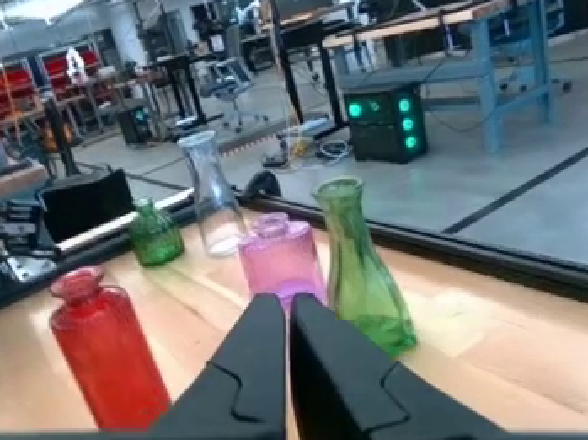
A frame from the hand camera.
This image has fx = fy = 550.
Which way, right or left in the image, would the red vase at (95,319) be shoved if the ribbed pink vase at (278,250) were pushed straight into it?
Left.

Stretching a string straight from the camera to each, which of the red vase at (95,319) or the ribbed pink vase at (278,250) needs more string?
The ribbed pink vase.

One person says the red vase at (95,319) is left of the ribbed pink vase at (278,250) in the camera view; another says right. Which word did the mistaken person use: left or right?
Right.

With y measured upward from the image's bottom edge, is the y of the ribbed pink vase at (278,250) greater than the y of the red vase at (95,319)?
Yes.

